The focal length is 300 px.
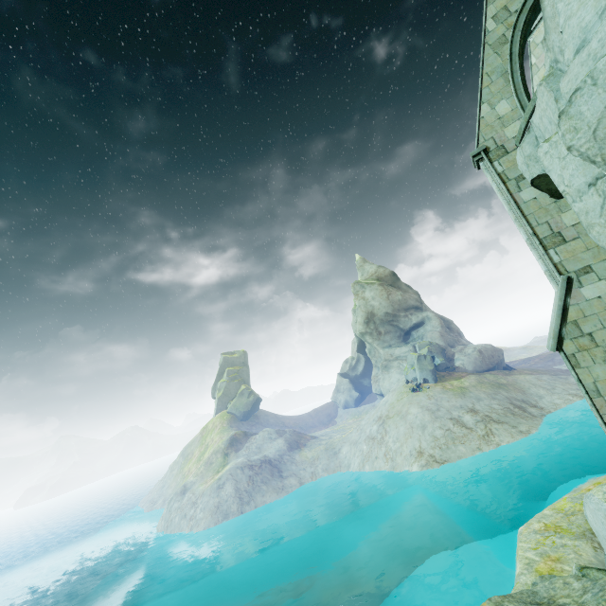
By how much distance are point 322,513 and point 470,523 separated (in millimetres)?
14658

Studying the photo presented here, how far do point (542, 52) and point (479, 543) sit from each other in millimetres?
25336

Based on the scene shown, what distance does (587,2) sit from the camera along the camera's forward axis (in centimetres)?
362

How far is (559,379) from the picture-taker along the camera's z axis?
39750 mm

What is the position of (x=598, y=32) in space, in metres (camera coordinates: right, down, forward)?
(3.42, -3.13, 3.51)

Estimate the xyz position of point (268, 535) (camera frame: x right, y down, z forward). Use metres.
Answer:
(-3.46, 23.27, 30.33)

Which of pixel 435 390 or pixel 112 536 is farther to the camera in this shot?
pixel 112 536

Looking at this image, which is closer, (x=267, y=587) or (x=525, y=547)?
(x=525, y=547)

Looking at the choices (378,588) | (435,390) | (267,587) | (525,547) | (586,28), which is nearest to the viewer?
(586,28)

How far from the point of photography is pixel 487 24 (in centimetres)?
1007

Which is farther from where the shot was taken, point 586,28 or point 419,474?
point 419,474

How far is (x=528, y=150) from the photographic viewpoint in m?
7.34

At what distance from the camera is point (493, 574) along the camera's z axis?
15.0 meters

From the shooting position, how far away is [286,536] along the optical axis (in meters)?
29.8

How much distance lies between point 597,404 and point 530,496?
23.1 m

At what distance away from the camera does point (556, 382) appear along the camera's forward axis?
127 ft

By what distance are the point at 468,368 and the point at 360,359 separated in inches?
1206

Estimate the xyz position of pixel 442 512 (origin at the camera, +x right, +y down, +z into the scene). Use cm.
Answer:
(1156, 1736, 2508)

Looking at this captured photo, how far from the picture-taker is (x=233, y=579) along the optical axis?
2739 centimetres

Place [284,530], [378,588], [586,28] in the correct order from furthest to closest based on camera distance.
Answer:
1. [284,530]
2. [378,588]
3. [586,28]

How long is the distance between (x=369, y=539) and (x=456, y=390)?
19693 mm

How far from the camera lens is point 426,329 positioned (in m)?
51.2

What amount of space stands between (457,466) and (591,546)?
15986 mm
